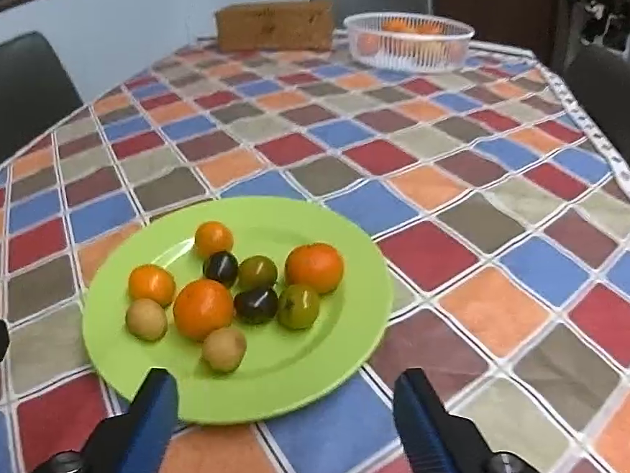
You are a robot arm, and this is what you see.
> In terms of actual size, which is smaller: the green plate at x=288, y=369 or the large orange at x=205, y=307?
(A) the large orange (B) the green plate
(A)
> Left or right: in which direction does the white basket at x=424, y=54 need to move to be horizontally centred, with the camera kept still?
(A) left (B) right
(A)
> Going by the image alone, is the white basket at x=424, y=54 on the right or the left of the large orange at x=205, y=307?
(A) right (B) left
(A)
> If the gripper picked up the white basket at x=424, y=54, would it bring it closer to the camera or farther from the camera to place it at the tan round fruit at x=225, y=346?
(A) farther (B) closer
(B)
> In the image, going from the white basket at x=424, y=54 to the green plate at x=288, y=369, is the direction up or down?
(A) up (B) down
(B)
> Relative to the white basket at x=424, y=54, is the large orange at x=205, y=307 closer to or farther from the camera?
(A) farther (B) closer
(B)
> Using the white basket at x=424, y=54 as the origin, is the large orange at x=205, y=307 up or down along the image's vertical axis?
(A) down (B) up
(A)
